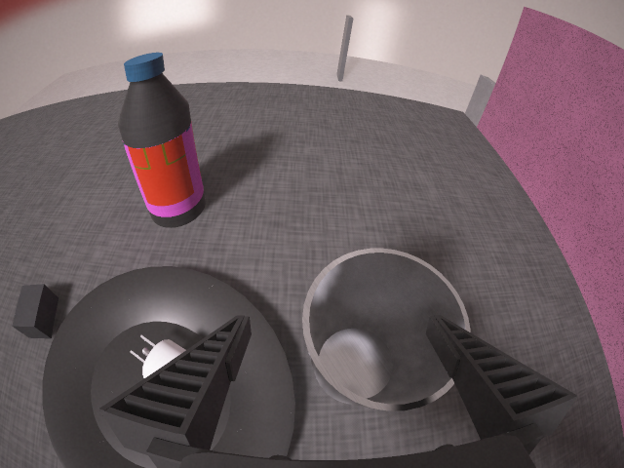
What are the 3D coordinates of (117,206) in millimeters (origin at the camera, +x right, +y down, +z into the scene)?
(-211, -30, 260)

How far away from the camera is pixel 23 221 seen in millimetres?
229

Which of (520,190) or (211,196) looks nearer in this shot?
(211,196)

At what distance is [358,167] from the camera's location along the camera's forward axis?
1.104 ft

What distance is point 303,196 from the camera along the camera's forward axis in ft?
0.961

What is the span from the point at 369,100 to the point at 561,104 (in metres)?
0.352

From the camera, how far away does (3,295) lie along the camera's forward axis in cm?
16.7

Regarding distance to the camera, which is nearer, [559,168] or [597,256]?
[597,256]

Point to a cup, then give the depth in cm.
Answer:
(379, 329), 19.3 cm

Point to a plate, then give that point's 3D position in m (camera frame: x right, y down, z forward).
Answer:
[109,368], at (-0.148, 0.097, 0.156)

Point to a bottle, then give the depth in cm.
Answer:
(161, 143), 18.5 cm

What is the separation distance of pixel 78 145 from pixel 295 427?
47.8 cm

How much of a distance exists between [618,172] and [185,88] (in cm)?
72.9

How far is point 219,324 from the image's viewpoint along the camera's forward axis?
7.35 inches

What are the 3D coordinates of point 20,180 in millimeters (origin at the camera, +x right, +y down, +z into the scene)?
(-452, -82, 274)

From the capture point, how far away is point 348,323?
0.195 meters

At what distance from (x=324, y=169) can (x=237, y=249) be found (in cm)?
14.5

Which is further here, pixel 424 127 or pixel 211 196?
pixel 424 127

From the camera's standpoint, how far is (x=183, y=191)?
0.749 feet

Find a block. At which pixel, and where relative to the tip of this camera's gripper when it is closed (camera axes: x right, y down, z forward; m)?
(35, 311), offset (-0.236, 0.023, 0.034)

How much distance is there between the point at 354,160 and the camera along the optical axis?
1.132 ft
